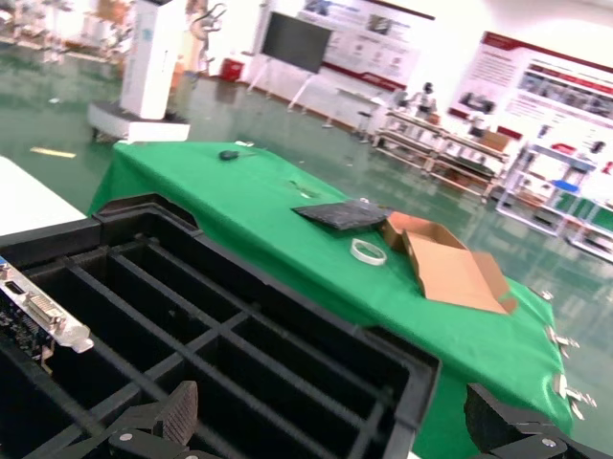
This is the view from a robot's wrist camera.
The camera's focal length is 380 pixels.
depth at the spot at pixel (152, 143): 109.7 centimetres
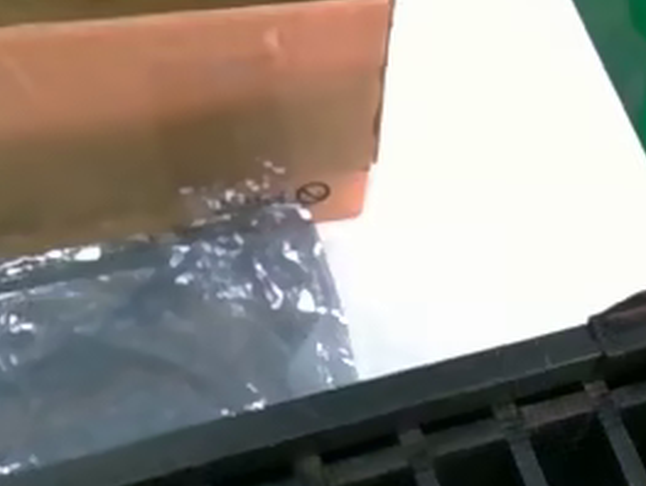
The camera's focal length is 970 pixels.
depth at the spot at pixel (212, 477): 33.5 centimetres
